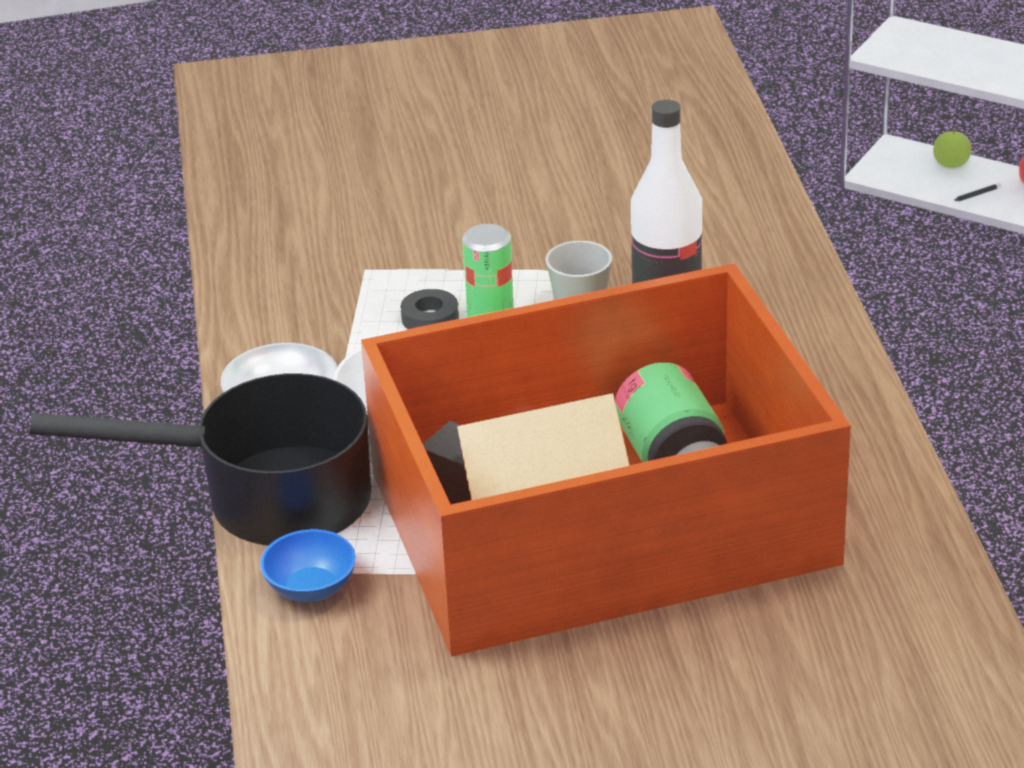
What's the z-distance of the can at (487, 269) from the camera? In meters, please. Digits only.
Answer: 2.63
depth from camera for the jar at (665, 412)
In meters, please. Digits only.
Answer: 2.44
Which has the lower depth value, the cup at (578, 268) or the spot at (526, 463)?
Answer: spot at (526, 463)
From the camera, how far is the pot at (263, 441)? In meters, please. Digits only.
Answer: 2.54
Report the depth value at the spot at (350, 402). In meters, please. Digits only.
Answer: 2.49
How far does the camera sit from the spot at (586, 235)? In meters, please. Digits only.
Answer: 2.88
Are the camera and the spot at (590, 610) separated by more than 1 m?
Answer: yes
